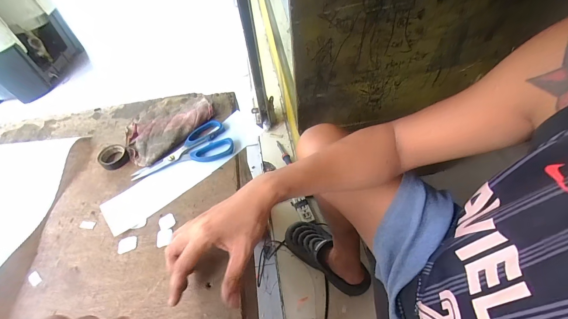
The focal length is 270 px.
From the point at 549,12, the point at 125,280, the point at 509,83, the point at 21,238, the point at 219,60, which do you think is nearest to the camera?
the point at 509,83

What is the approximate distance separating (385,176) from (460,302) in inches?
6.98

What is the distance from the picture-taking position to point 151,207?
1.395 feet

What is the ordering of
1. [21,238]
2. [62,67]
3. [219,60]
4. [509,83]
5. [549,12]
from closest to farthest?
[509,83] < [21,238] < [549,12] < [219,60] < [62,67]

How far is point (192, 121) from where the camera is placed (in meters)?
0.519

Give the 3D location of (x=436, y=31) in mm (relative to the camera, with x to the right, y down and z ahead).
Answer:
(294, -248, 520)

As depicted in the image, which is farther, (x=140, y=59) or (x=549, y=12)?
(x=140, y=59)

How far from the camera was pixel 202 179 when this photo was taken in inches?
17.86

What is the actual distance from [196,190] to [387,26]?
17.82 inches

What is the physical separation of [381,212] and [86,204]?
48.6 centimetres

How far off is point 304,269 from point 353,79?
0.562 meters

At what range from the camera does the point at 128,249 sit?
38.3cm

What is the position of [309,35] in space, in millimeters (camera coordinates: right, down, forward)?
(47, -228, 495)

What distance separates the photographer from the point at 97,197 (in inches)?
17.57

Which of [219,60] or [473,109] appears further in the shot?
[219,60]

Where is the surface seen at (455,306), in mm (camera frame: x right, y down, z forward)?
(186, 160, 293)

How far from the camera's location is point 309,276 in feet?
2.619

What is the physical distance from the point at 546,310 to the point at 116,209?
20.29 inches

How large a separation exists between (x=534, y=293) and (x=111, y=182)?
1.842 ft

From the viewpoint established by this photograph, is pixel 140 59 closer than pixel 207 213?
No

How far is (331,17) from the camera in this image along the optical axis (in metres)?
0.471

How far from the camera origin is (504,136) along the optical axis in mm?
284

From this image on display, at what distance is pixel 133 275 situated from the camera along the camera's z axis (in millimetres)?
361
